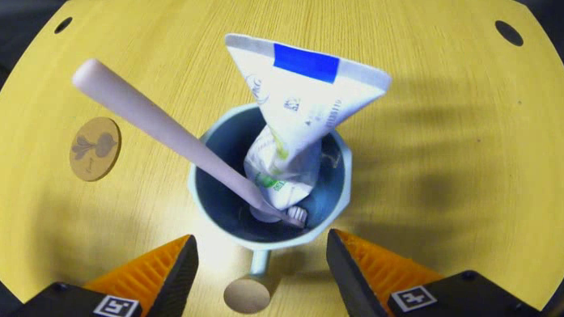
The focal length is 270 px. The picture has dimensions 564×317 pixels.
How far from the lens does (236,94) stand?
0.736 ft

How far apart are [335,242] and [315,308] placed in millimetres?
93

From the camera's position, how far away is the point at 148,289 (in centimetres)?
8.7

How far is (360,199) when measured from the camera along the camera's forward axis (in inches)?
7.96

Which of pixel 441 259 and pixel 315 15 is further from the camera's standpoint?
pixel 315 15

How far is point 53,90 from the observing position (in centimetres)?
25.1

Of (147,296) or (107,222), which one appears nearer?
(147,296)

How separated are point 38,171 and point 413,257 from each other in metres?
0.42

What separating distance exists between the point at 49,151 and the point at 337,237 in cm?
33.1

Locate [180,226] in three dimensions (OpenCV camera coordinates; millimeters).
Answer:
(-84, 69, 203)

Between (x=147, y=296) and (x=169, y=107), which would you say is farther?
(x=169, y=107)

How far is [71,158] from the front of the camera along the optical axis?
0.718ft

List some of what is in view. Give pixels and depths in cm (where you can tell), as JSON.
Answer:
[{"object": "cup", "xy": [220, 212]}, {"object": "toothbrush", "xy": [152, 123]}, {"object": "toothpaste", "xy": [298, 107]}, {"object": "desk", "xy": [468, 172], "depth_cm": 19.6}, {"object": "coaster", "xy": [95, 148], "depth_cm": 22.0}]

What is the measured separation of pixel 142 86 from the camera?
0.775 feet

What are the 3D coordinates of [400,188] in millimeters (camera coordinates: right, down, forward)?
(99, 30, 201)

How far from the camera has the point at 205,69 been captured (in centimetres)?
23.4

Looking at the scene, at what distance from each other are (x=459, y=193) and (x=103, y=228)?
0.33 metres

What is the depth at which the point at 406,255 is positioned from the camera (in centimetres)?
18.7
